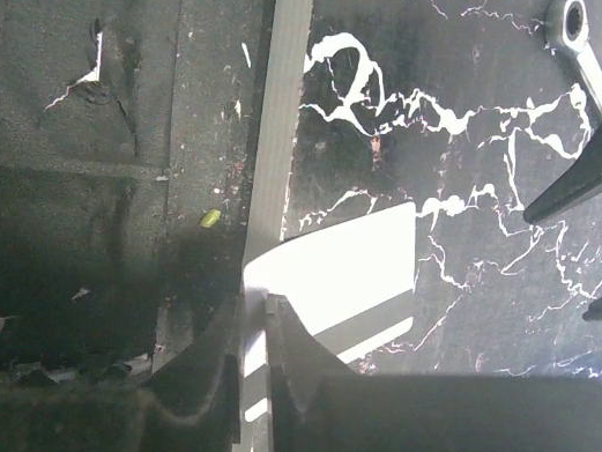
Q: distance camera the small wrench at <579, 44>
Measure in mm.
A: 237 millimeters
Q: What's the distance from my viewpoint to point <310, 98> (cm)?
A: 15.0 centimeters
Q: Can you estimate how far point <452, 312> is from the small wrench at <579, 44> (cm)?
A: 13.4 centimeters
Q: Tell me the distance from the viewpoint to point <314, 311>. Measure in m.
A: 0.169 meters
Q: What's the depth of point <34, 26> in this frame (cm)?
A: 9.9 centimeters
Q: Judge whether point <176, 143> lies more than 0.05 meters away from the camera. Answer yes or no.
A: Yes
